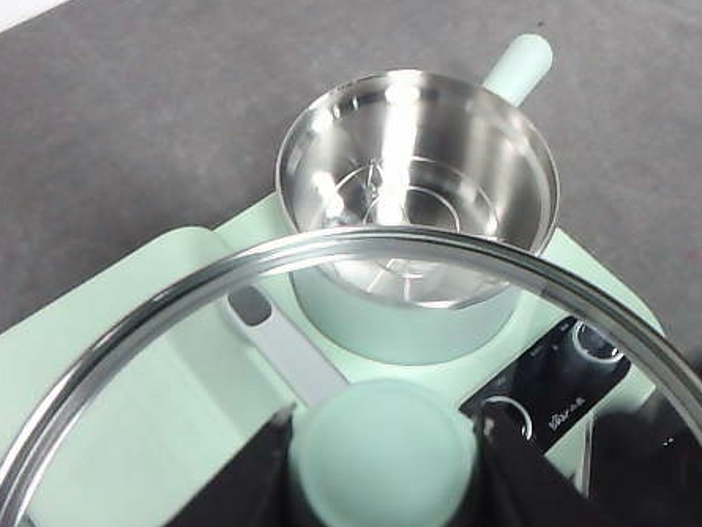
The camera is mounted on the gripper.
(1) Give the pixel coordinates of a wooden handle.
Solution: I can't answer that: there isn't a wooden handle in the photo.
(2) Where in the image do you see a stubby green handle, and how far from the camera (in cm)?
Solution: column 518, row 65, 46.5 cm
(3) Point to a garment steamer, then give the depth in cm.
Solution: This photo doesn't show any garment steamer.
